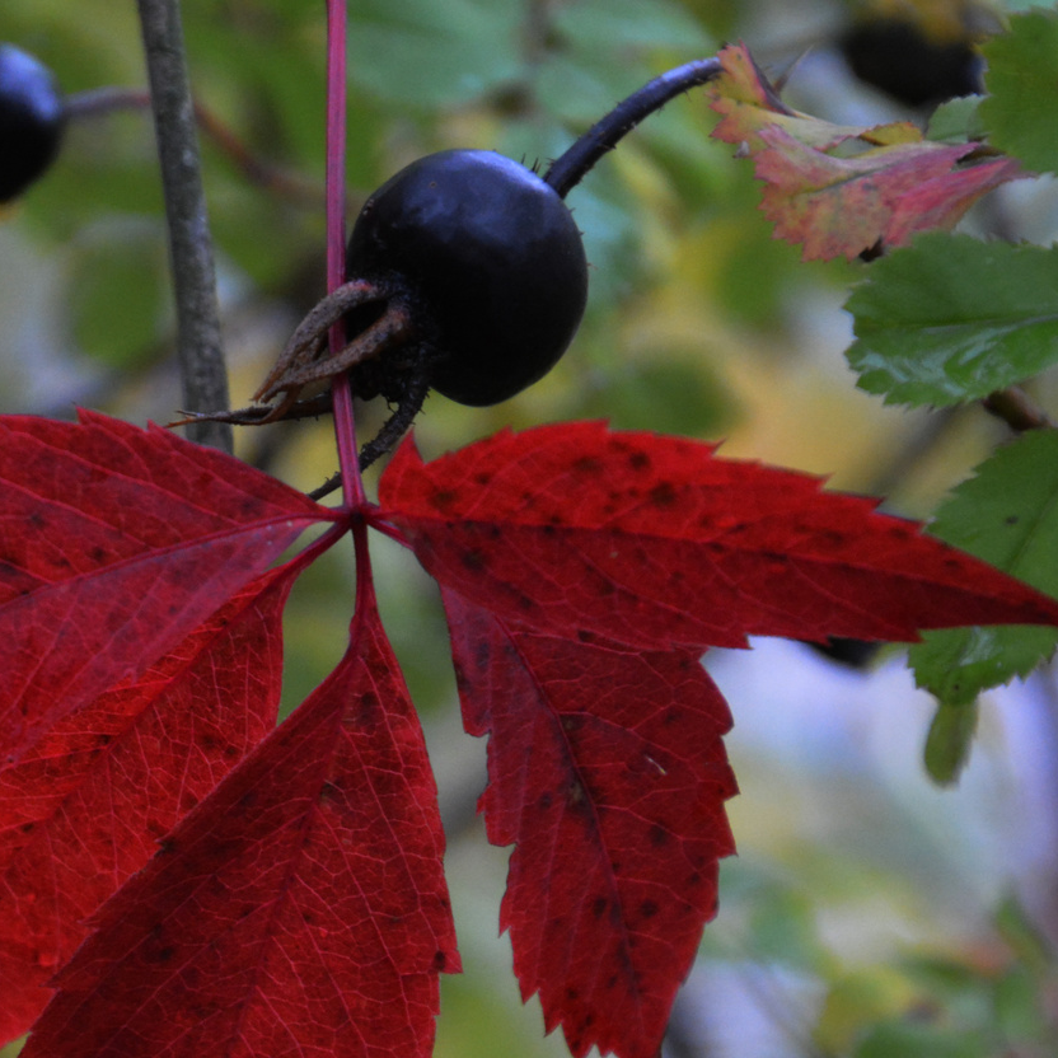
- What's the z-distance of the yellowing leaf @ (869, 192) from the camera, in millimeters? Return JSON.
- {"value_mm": 111}
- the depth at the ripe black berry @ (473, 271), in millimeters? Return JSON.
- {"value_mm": 109}
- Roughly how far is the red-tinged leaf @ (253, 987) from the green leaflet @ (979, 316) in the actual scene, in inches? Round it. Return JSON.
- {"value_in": 2}
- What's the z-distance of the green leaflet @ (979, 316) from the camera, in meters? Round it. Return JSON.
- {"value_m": 0.11}
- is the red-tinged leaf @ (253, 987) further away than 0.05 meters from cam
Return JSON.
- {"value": true}
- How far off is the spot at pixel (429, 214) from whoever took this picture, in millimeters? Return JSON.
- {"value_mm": 109}
